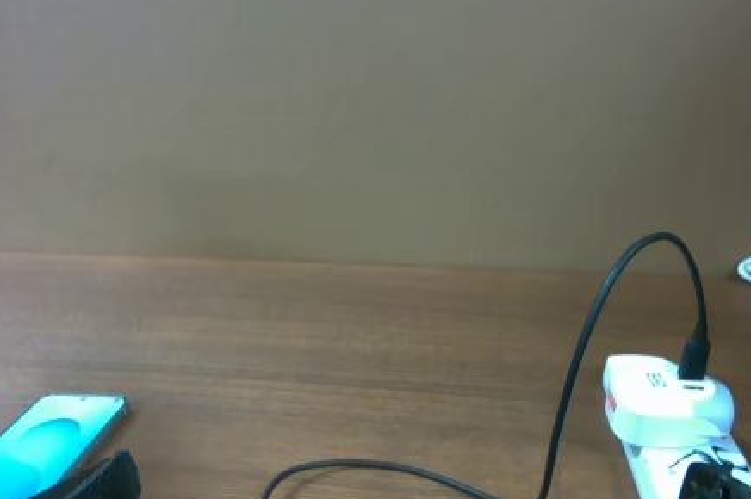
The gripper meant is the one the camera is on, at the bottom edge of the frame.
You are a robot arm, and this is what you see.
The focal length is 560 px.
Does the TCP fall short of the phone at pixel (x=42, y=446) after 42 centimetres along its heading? no
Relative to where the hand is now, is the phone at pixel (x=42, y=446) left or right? left
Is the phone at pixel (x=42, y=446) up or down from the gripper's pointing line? down
